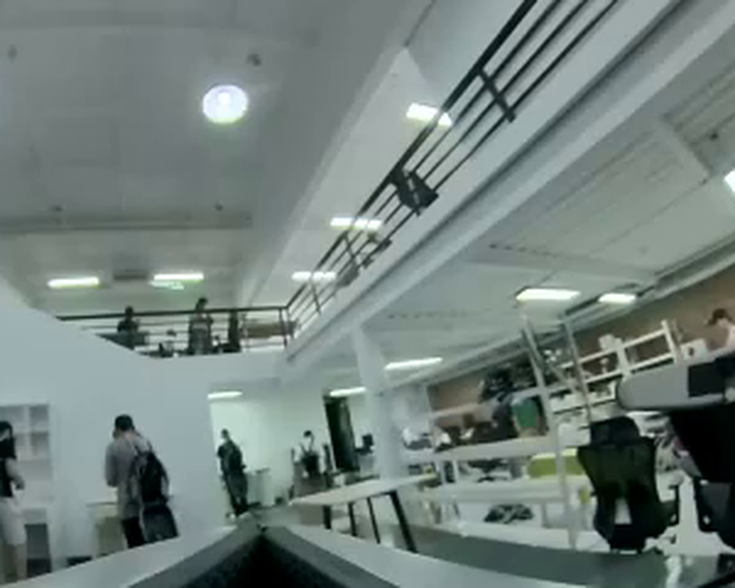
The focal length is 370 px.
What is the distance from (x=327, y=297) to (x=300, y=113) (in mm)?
2945

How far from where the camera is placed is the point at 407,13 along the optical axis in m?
3.656

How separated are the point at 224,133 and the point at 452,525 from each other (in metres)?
6.473

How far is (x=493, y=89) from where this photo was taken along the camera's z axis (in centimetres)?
304.8

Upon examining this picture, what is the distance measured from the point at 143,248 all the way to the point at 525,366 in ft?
25.611

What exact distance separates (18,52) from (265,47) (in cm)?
327.5

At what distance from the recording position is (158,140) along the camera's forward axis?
17.212ft

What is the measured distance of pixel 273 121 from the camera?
18.778 feet

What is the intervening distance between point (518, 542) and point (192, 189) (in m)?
7.184

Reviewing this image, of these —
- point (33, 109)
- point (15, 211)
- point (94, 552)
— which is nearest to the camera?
point (94, 552)

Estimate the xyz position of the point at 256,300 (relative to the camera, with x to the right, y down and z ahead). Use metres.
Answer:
(-2.867, 0.126, 9.391)

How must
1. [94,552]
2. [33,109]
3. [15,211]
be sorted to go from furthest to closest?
[15,211]
[33,109]
[94,552]

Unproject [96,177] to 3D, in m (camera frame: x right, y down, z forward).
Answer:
(-4.575, -2.245, 5.300)

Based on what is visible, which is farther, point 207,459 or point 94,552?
point 207,459

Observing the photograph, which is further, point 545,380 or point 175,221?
point 175,221

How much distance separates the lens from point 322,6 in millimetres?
4312

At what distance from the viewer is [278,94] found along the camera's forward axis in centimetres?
529.8

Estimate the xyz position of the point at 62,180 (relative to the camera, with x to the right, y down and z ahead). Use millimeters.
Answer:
(-5117, -2227, 4978)

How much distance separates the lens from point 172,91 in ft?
15.066

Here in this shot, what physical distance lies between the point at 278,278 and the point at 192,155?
424.1 centimetres

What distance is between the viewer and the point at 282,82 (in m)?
5.138

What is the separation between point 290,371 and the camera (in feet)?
21.241

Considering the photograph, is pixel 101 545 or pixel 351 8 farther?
pixel 351 8
